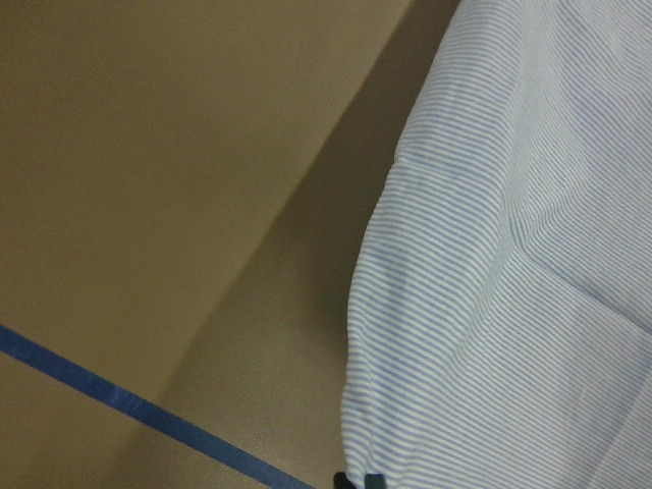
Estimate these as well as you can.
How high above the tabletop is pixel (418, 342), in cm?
5.3 centimeters

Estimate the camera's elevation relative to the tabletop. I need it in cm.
22.7 centimeters

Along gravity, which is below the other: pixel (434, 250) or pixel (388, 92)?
pixel (388, 92)

